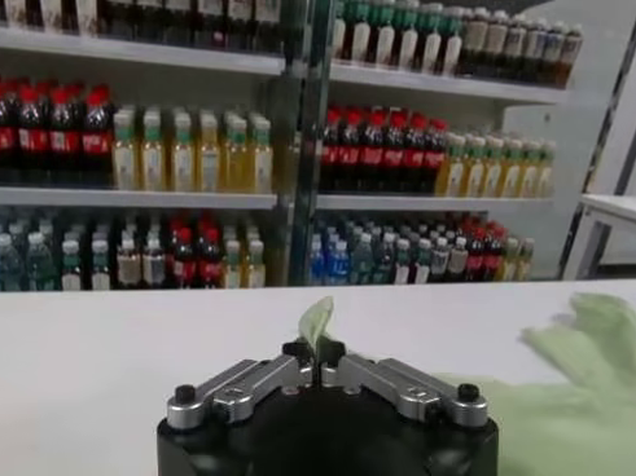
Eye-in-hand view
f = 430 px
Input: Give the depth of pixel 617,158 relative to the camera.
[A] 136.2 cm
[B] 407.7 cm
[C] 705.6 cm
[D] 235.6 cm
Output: [D] 235.6 cm
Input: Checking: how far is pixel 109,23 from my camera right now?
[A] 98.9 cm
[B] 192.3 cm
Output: [A] 98.9 cm
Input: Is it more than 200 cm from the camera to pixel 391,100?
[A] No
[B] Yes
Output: [A] No
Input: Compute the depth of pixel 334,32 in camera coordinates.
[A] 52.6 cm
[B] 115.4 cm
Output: [B] 115.4 cm
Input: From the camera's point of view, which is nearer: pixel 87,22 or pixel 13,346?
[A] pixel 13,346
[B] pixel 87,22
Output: [A] pixel 13,346
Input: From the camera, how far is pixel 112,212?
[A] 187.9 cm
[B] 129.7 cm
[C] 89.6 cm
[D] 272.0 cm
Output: [B] 129.7 cm
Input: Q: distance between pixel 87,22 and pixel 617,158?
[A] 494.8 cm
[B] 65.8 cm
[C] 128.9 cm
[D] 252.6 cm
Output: [D] 252.6 cm
